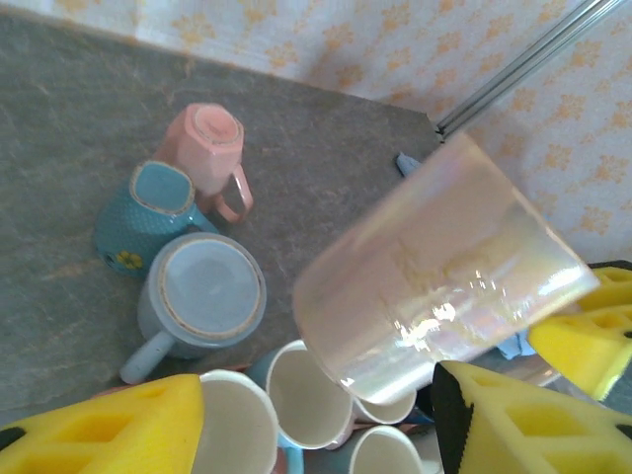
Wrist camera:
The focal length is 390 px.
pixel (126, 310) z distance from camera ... 14.2 in
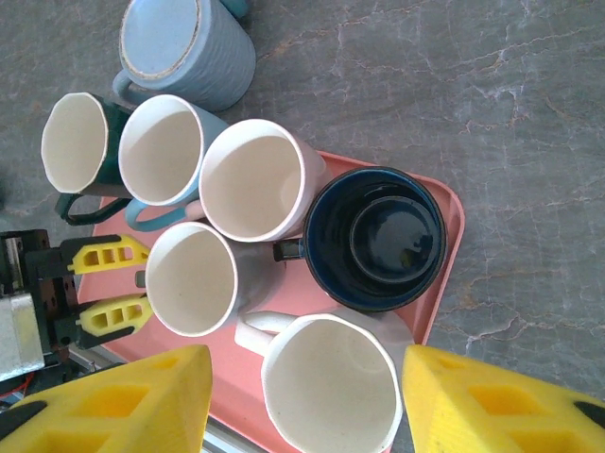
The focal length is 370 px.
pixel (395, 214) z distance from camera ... 11.7 in
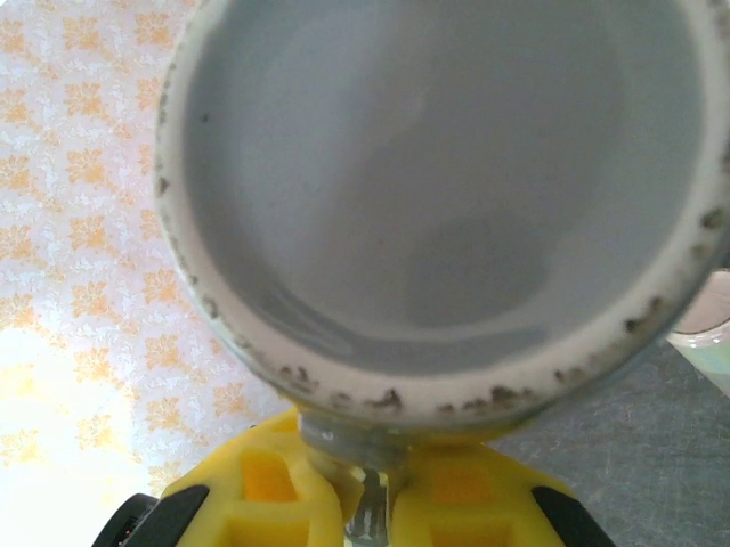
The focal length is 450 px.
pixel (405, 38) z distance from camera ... 2.7 in
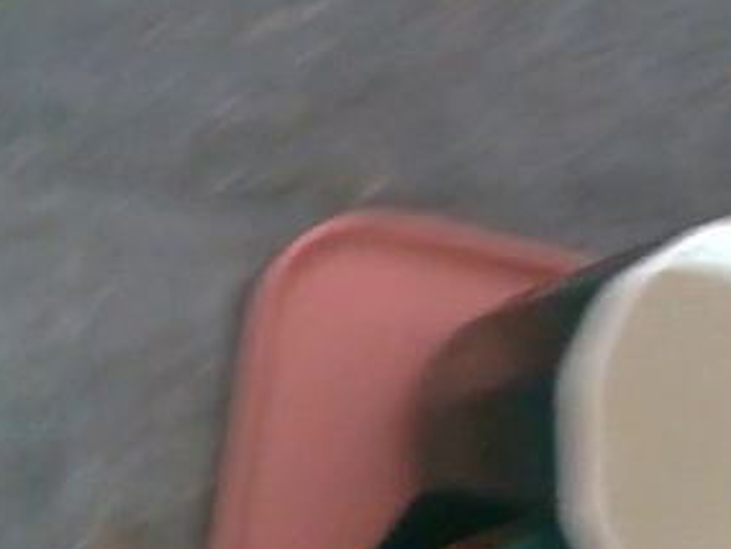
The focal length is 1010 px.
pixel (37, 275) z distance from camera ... 10.1 in
